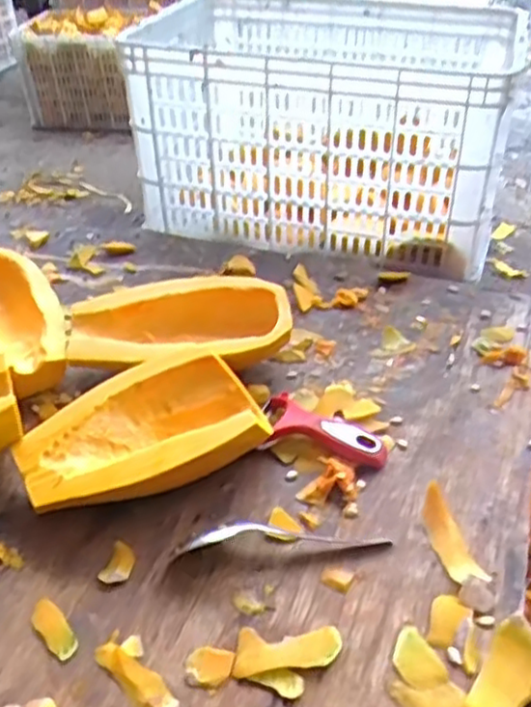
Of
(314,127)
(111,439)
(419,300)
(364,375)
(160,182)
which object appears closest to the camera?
(111,439)

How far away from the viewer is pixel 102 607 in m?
0.500

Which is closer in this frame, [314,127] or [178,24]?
[314,127]

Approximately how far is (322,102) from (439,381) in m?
0.390

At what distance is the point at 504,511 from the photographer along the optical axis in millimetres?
556

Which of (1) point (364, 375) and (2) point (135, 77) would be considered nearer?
(1) point (364, 375)

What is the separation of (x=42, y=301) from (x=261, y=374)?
244mm

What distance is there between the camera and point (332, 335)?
2.470ft

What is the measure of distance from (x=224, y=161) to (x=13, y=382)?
465 mm

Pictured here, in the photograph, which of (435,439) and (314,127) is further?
(314,127)

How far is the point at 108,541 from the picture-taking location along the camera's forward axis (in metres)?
0.547

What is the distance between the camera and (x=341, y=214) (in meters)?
0.952

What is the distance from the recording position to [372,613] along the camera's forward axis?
488 mm

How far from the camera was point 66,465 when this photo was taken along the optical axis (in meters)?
0.565

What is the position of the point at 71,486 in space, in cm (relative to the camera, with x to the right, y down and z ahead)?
(-14.6, 10.1, 53.2)

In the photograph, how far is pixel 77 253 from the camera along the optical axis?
892 mm

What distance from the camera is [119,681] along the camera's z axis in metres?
0.457

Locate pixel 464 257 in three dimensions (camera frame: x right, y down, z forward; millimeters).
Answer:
(272, -132, 942)

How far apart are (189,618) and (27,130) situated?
90.04 inches

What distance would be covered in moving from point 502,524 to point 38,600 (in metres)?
0.355

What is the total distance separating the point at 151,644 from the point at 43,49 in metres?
2.160

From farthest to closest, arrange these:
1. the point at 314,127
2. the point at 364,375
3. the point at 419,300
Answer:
the point at 314,127, the point at 419,300, the point at 364,375

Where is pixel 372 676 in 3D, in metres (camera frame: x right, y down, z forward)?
(0.070, 0.211, 0.453)
